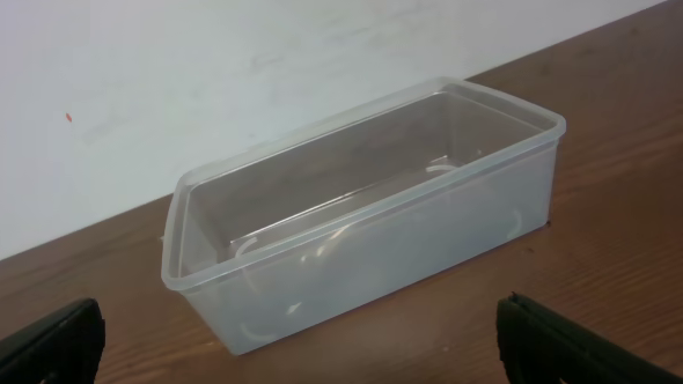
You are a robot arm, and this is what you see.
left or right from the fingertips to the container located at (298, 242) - left
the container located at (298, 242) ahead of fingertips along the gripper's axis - 14 cm
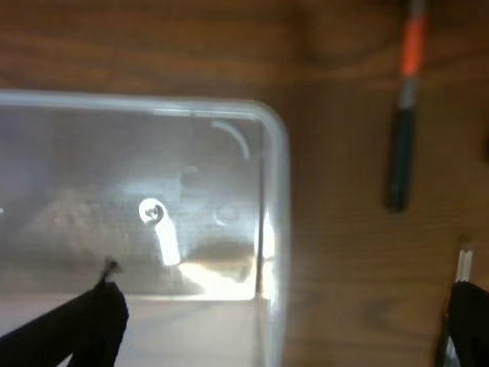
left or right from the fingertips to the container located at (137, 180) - left
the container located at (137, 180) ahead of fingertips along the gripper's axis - 17 cm
